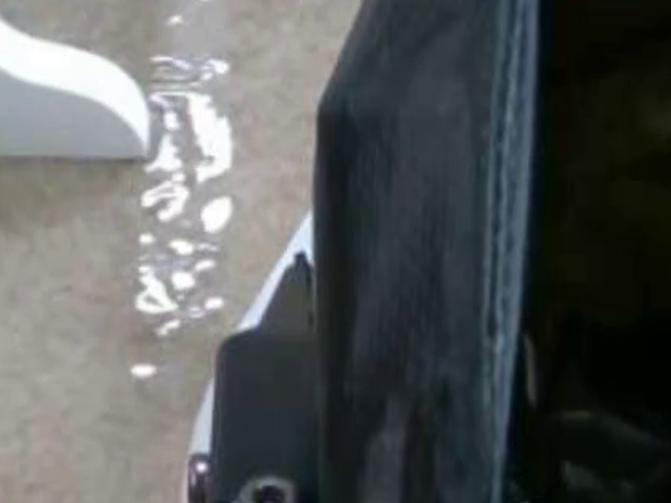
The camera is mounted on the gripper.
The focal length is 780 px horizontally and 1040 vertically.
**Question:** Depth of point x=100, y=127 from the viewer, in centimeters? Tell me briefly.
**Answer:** The z-distance from the camera to point x=100, y=127 is 45 cm.

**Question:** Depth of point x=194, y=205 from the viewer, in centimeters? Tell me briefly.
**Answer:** The z-distance from the camera to point x=194, y=205 is 46 cm.

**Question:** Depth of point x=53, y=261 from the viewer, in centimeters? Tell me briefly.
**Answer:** The z-distance from the camera to point x=53, y=261 is 43 cm.

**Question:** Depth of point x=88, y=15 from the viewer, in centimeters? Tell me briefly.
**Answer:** The z-distance from the camera to point x=88, y=15 is 51 cm.

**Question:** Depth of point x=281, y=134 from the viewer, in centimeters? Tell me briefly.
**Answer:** The z-distance from the camera to point x=281, y=134 is 49 cm.

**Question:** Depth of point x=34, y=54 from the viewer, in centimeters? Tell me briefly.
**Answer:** The z-distance from the camera to point x=34, y=54 is 42 cm.

